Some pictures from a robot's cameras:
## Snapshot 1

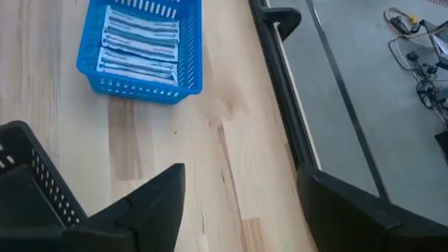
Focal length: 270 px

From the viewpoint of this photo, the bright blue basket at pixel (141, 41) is 31.9 centimeters away.
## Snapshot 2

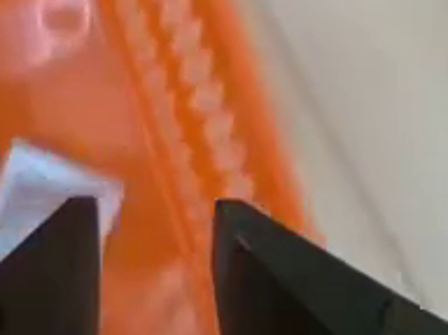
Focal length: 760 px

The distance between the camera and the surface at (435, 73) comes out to 23.2 centimeters.
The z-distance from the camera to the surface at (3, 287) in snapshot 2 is 7.5 centimeters.
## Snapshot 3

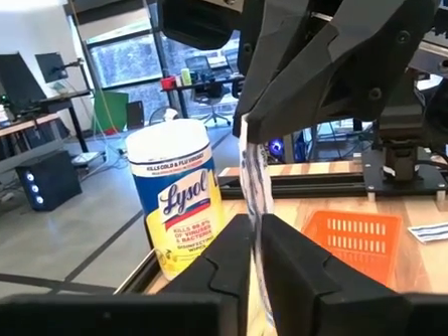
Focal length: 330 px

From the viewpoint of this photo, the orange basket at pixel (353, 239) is 44.4 centimeters away.
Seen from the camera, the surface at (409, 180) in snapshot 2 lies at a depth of 23.1 centimeters.
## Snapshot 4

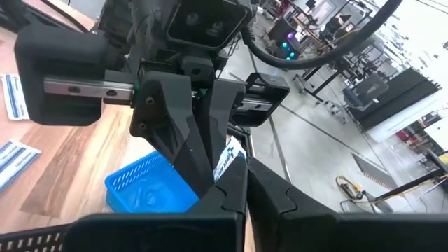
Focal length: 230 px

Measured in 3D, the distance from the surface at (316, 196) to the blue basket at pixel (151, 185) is 234.0 centimeters.
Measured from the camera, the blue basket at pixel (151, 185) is 37.2 centimeters away.
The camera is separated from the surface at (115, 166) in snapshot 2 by 19.9 centimeters.
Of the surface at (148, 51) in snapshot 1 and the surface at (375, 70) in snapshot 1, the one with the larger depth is the surface at (375, 70) in snapshot 1.
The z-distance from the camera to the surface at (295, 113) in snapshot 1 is 36.4 centimeters.
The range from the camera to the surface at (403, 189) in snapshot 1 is 174.9 centimeters.
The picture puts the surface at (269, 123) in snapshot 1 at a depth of 36.0 centimeters.
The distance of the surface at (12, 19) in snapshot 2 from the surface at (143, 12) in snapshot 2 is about 3.4 centimeters.
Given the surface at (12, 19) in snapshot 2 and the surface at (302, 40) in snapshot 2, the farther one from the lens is the surface at (302, 40) in snapshot 2.
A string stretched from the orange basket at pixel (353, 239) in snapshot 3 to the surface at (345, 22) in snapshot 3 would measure 38.6 centimeters.
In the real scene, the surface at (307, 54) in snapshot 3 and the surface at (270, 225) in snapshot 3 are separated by 5.9 centimeters, point to point.
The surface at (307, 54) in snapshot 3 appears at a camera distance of 11.1 centimeters.
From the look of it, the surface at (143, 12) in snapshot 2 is 19.3 centimeters from the camera.
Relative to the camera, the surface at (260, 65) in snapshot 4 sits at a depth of 390.5 centimeters.
